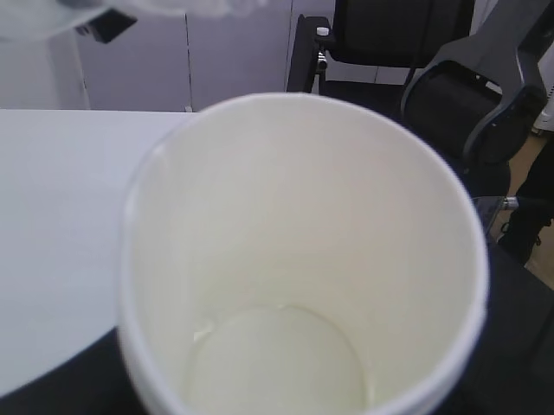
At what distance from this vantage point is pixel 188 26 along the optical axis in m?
1.648

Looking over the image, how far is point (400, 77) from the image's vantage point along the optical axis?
70.89 inches

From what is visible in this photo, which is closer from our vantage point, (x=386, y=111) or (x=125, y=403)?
(x=125, y=403)

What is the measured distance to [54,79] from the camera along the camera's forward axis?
1394mm

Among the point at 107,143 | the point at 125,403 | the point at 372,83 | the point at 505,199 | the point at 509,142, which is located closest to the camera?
the point at 125,403

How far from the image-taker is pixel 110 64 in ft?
5.418

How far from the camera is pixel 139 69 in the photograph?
1694 mm

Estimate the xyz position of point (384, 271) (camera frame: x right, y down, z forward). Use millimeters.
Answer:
(26, 19, 105)

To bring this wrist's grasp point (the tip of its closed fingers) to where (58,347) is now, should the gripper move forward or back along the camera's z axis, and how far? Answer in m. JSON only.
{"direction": "forward", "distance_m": 0.218}

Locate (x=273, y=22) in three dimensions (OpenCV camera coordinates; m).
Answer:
(-0.016, -0.671, 1.682)

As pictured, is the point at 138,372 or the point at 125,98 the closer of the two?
the point at 138,372

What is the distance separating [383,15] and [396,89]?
0.281 meters

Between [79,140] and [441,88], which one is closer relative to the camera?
[441,88]

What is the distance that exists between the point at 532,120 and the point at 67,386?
1.244 feet

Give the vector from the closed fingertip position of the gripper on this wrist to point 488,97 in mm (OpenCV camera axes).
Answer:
(169, -110, 228)

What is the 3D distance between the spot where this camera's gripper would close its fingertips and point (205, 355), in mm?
27

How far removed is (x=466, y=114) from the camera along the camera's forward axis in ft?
1.165

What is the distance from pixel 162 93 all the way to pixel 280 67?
0.503 m

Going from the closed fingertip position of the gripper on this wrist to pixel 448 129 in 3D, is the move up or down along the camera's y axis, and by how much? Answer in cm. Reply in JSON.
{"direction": "up", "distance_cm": 8.7}

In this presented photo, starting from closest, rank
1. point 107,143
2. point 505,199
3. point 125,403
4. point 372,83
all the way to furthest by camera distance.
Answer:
point 125,403, point 505,199, point 107,143, point 372,83

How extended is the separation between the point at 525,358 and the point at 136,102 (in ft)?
5.552

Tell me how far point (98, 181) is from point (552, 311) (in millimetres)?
496

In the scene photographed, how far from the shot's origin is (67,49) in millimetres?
1497

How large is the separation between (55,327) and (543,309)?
0.429 meters

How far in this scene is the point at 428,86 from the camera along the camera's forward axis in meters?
0.388

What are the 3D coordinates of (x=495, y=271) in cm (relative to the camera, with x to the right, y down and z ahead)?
(22.0, 7.8, 43.4)

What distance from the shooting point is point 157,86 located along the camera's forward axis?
1.754m
